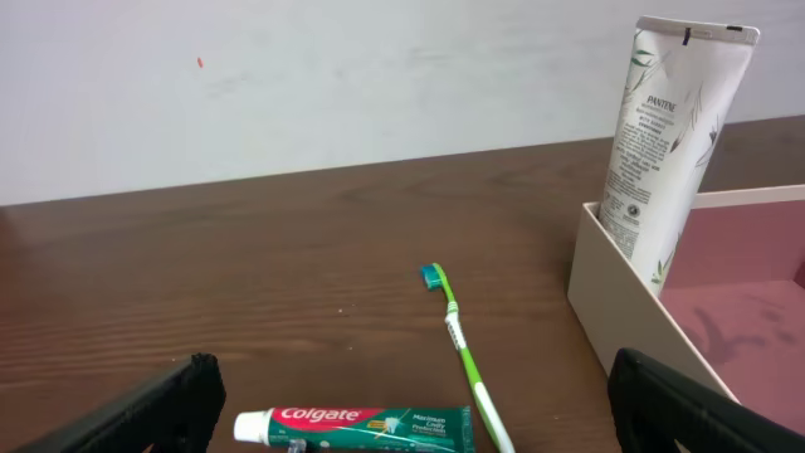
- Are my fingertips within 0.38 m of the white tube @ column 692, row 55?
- yes
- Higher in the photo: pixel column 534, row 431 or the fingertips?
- In the photo, the fingertips appear higher than pixel column 534, row 431.
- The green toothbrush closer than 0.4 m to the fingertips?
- yes
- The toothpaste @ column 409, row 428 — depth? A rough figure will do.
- 0.24 m, roughly.
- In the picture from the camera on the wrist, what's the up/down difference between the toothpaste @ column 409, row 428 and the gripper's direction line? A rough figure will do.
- That's 0.14 m down, gripper frame.
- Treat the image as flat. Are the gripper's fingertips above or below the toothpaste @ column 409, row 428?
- The gripper's fingertips appear above the toothpaste @ column 409, row 428 in the image.
